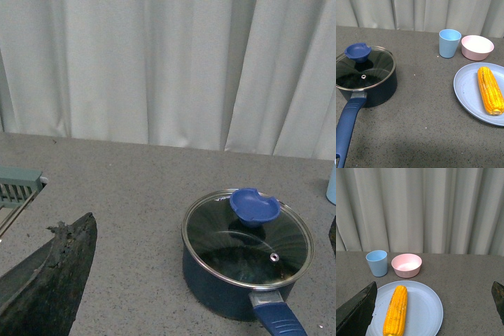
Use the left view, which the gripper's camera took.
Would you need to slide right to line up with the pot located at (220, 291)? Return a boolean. true
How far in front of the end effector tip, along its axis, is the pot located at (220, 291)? Around 0.131 metres to go.
